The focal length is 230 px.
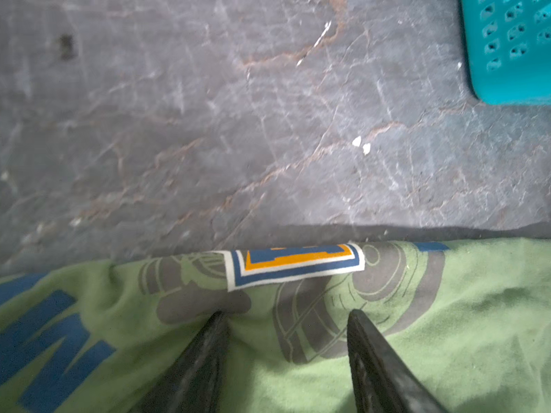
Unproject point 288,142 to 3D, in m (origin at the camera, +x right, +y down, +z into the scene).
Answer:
(0.007, -0.030, 0.116)

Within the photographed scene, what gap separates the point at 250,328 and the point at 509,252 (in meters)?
0.174

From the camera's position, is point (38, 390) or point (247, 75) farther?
point (247, 75)

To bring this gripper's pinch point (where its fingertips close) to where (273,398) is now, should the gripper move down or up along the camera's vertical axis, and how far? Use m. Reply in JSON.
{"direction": "down", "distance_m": 0.026}

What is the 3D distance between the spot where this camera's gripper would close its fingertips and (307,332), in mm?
12

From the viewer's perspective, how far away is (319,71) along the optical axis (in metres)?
0.123

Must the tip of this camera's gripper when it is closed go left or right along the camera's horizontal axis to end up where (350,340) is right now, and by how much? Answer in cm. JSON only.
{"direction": "right", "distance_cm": 2.6}

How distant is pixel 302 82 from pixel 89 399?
0.147 m

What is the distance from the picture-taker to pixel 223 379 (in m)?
0.095

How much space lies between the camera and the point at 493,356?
13.7cm

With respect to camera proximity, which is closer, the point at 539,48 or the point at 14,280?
the point at 14,280

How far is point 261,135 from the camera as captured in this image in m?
0.112

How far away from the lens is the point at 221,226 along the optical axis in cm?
10.5

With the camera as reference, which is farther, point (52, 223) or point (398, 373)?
point (52, 223)

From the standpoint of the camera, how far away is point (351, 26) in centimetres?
13.1

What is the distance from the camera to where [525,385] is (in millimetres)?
140

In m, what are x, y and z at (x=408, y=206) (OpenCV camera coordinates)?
(0.084, 0.000, 0.141)

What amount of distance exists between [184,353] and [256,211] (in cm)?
5.7

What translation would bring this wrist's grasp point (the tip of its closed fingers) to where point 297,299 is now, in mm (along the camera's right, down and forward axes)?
(6, -10, 6)

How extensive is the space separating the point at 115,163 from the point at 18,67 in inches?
1.63

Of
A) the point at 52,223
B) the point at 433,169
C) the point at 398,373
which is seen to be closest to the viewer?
the point at 398,373

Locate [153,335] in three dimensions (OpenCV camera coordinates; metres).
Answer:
(-0.043, 0.043, 0.086)

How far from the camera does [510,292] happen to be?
0.147 metres

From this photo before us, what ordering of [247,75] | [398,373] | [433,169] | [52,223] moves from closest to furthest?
1. [398,373]
2. [52,223]
3. [247,75]
4. [433,169]

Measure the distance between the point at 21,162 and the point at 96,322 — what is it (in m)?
0.058

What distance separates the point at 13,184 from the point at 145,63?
0.201 feet

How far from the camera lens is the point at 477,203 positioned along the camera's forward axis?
0.165m
